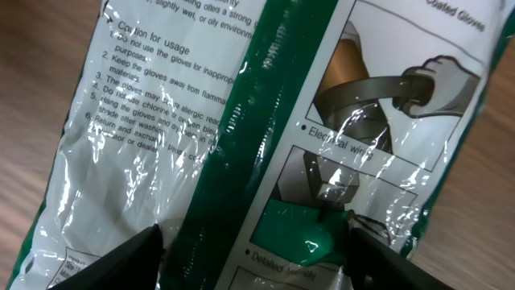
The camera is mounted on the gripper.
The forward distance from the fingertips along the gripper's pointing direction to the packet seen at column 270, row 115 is 0.8 cm.
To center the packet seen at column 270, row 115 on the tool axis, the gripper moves 0.5 cm right and 4.5 cm up.
